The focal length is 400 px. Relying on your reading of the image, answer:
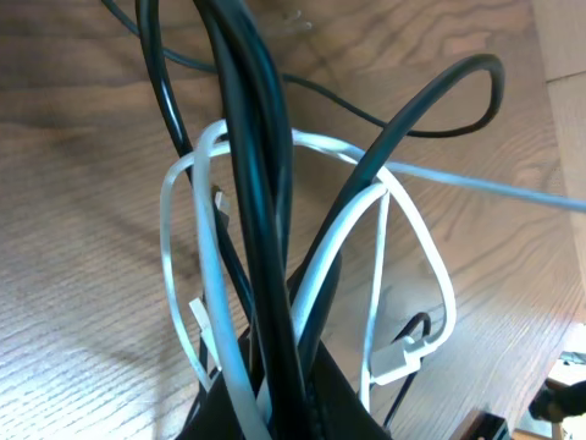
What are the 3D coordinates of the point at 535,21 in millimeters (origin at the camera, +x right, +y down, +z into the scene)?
(352, -289, 583)

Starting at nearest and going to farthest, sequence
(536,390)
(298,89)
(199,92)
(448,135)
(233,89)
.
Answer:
(233,89) < (199,92) < (298,89) < (448,135) < (536,390)

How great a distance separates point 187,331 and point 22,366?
82mm

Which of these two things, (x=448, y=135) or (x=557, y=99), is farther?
(x=557, y=99)

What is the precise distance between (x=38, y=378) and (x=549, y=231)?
25.19 inches

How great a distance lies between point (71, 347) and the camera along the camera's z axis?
0.630ft

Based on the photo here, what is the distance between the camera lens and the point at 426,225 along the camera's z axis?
387mm

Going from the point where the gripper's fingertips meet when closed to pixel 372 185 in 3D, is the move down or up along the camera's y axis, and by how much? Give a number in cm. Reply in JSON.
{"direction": "up", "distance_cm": 4.2}

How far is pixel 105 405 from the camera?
20.2cm

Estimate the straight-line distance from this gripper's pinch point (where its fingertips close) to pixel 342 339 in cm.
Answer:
22.8

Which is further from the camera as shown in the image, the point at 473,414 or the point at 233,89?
the point at 473,414

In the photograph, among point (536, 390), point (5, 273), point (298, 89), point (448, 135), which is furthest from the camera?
point (536, 390)

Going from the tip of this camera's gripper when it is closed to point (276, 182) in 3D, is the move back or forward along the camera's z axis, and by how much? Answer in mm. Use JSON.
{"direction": "back", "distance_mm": 28}

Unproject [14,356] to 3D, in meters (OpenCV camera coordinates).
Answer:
(-0.129, 0.063, 0.177)

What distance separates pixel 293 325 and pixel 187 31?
217 mm

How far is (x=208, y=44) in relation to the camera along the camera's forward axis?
0.243 meters

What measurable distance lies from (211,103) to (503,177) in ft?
1.305

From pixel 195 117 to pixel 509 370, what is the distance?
48.1 centimetres

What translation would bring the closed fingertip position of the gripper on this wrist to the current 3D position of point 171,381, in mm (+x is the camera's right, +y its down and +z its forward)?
(-66, 59, 129)

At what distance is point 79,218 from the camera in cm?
19.6

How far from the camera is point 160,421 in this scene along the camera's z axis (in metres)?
0.219

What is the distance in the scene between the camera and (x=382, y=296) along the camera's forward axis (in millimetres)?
343

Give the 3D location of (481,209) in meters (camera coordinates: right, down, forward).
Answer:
(0.214, -0.012, 0.456)

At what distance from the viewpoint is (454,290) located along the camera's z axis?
0.416 metres

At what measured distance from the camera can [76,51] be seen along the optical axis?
7.72 inches

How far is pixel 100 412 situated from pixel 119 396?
0.036 ft

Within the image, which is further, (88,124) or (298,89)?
(298,89)
